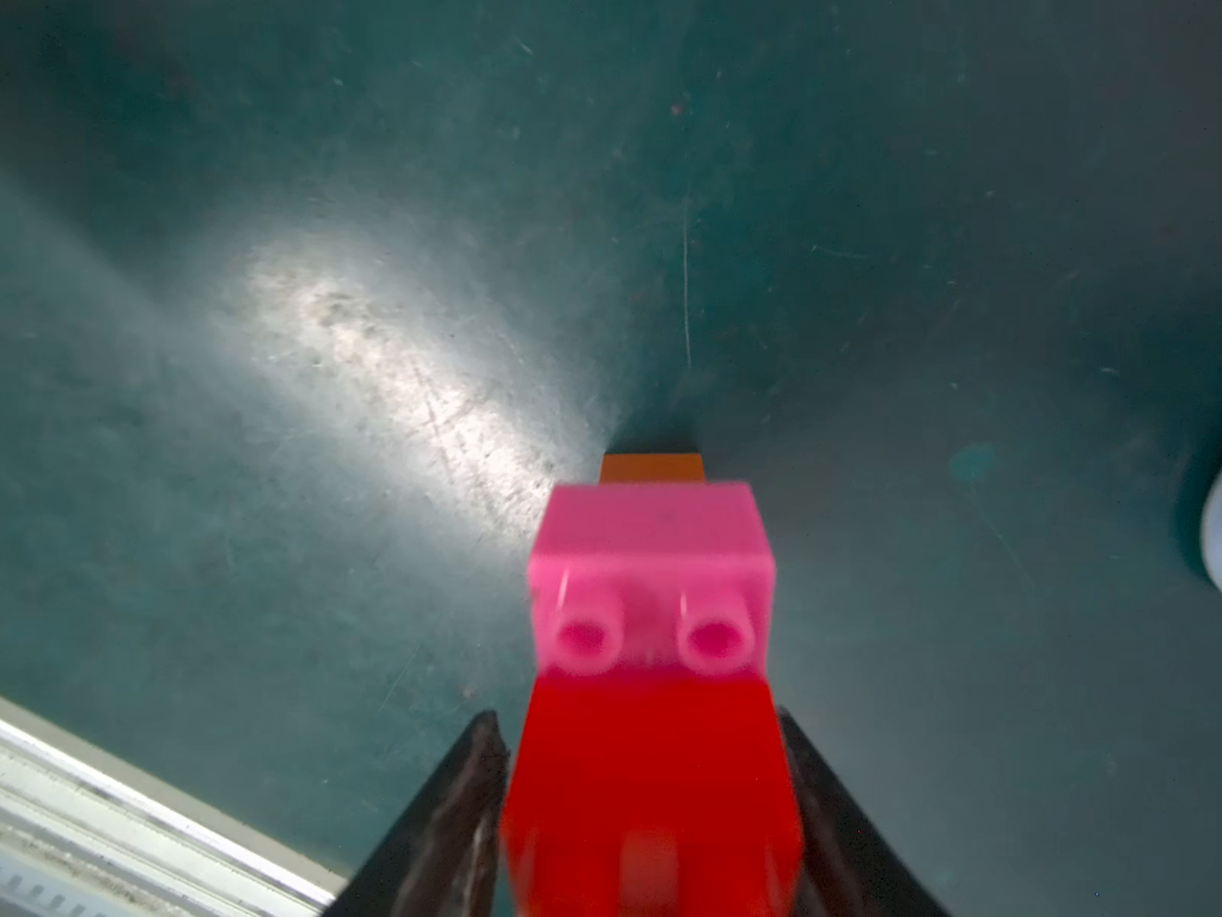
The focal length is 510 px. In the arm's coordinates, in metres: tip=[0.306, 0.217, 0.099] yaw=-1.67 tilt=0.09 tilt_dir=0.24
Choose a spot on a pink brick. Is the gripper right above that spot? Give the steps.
Pink brick: pixel (663, 590)
Where the gripper would land: (621, 510)
Gap right in the image ~ 0.007 m
Gap up in the image ~ 0.042 m (measured parallel to the ground, though from here the point appears below the landing spot)
Image right, in the arm's axes = (cos(yaw), sin(yaw)) = (cos(-1.67), sin(-1.67)) = (-0.099, -0.995)
Image up, in the arm's axes = (-sin(yaw), cos(yaw)) = (0.995, -0.099)
Move = gap right * image right + gap up * image up = 0.007 * (-0.099, -0.995) + 0.042 * (0.995, -0.099) = (0.041, -0.011) m
New position = tip + move = (0.306, 0.217) + (0.041, -0.011) = (0.347, 0.206) m
Length of the move = sqrt(0.041**2 + (-0.011)**2) = 0.042 m
Lined up (within 0.02 m)? 0.042 >= 0.02, so no
